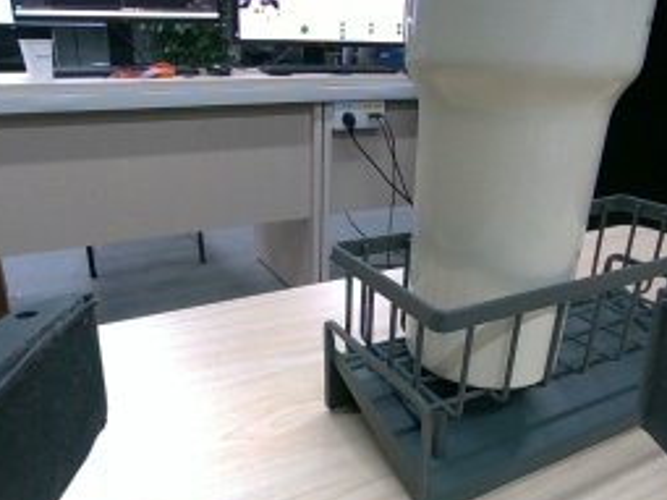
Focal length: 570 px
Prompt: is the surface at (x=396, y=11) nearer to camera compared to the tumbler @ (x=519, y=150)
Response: no

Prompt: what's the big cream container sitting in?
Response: A dark grey wire rack

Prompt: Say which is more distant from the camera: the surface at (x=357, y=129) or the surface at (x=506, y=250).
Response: surface at (x=357, y=129)

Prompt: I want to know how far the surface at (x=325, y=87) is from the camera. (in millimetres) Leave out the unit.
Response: 1625

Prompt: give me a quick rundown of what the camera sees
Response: A tall cream tumbler stands in a dark grey wire rack on a light wood table, with another desk holding monitors, a white cup and a plant behind it.

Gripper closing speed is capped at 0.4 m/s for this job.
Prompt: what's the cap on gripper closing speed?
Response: 0.4 m/s

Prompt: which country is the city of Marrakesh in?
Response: Marrakesh is in Morocco.

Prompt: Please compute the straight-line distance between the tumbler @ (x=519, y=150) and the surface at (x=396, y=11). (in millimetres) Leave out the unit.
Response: 1968

